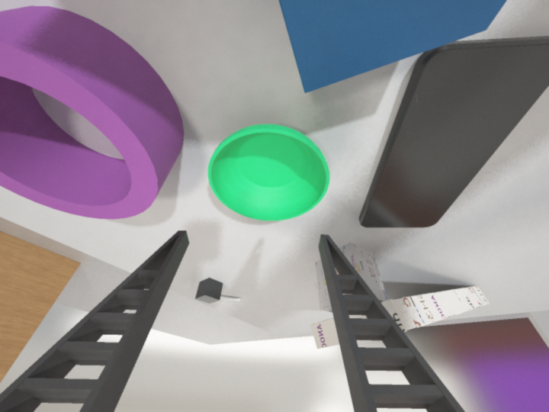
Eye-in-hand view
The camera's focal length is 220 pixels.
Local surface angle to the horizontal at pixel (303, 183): 44°
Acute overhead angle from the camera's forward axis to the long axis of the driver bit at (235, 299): 77°
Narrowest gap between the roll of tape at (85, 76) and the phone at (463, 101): 14 cm
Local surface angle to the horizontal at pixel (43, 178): 90°
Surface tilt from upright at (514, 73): 90°
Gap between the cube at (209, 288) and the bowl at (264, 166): 20 cm
